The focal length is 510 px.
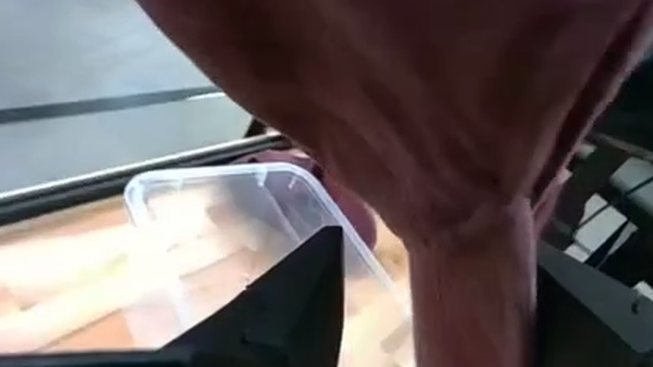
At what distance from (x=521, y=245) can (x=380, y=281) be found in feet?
1.766

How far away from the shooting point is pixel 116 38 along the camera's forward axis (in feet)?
8.214

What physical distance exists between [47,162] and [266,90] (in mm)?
1915

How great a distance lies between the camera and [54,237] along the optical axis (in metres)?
0.540

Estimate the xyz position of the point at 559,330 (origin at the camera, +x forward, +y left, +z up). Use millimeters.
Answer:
(76, -36, -23)

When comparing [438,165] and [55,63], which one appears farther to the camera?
[55,63]

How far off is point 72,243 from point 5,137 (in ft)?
4.856

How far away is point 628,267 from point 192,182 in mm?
995

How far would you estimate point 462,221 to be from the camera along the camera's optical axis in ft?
0.262

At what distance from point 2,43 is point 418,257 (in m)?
2.443

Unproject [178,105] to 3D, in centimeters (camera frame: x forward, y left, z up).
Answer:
(234.3, 65.3, 34.9)

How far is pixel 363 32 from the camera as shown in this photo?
7.6 centimetres

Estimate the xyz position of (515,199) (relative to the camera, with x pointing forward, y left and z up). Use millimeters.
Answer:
(76, -29, -3)

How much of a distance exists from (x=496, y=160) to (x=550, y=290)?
0.023m

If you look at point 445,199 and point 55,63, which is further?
point 55,63

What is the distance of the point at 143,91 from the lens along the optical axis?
230.2 cm

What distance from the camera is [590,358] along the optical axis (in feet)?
0.222

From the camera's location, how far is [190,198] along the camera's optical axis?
498 mm

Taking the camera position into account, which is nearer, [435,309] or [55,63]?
[435,309]

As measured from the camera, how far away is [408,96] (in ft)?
0.253

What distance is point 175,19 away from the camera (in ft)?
0.282
